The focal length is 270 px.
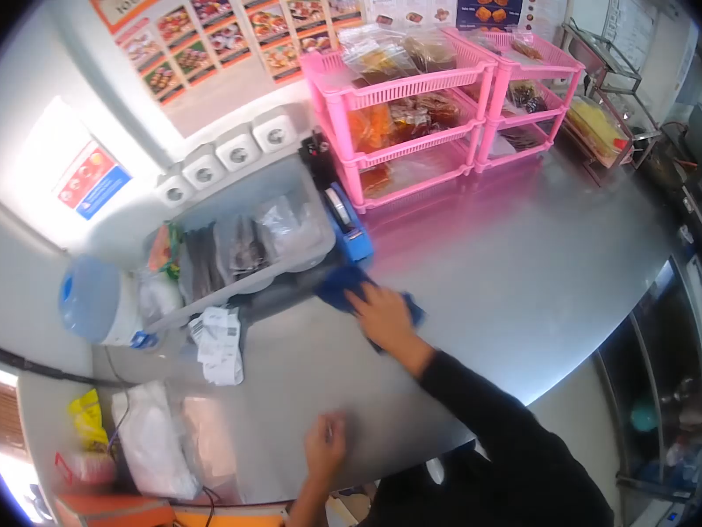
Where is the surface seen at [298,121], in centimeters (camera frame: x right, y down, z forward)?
(-12.3, -33.0, 55.6)

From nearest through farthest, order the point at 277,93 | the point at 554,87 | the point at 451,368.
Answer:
the point at 451,368 → the point at 277,93 → the point at 554,87

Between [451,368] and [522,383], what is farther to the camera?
[522,383]

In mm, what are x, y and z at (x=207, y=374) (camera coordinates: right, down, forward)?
(-311, 237, 488)

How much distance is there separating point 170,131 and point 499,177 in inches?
31.86

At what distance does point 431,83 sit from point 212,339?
650 mm

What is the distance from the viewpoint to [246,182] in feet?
2.171

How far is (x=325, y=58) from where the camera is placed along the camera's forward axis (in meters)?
0.404

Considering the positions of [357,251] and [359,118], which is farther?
[357,251]

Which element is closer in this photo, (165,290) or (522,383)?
(522,383)

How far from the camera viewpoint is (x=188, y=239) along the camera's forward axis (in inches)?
24.30

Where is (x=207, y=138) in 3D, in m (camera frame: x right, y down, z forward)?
(-0.305, -0.265, 0.469)

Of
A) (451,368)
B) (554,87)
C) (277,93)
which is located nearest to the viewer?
(451,368)

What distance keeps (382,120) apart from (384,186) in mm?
203

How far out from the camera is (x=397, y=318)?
1.503ft

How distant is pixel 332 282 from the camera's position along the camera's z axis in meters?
0.543

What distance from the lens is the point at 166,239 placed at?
1.791 ft

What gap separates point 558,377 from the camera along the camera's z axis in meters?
0.447

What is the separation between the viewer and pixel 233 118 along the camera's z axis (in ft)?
1.481

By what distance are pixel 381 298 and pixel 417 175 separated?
350mm

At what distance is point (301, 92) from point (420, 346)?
21.15 inches

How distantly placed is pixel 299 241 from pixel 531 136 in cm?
69.4

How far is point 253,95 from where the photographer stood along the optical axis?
1.421 feet
